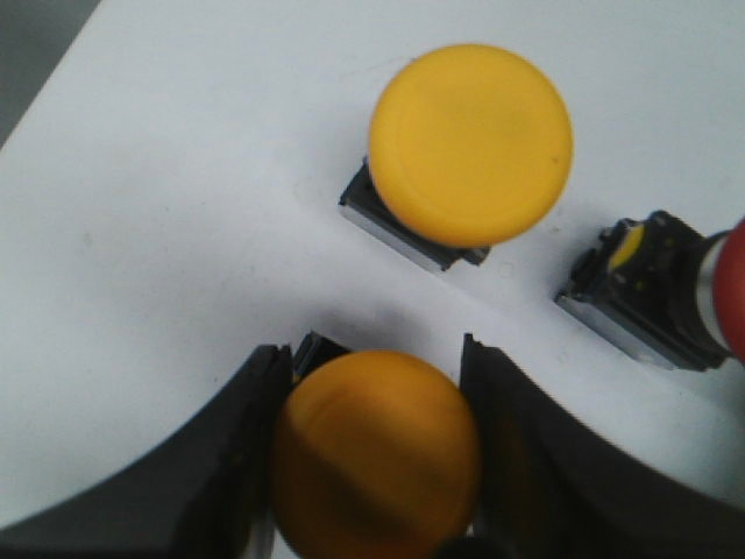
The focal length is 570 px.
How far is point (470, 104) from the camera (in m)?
0.107
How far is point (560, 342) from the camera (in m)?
0.183
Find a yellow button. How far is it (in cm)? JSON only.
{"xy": [472, 128], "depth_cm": 10.6}
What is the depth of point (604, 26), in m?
0.193
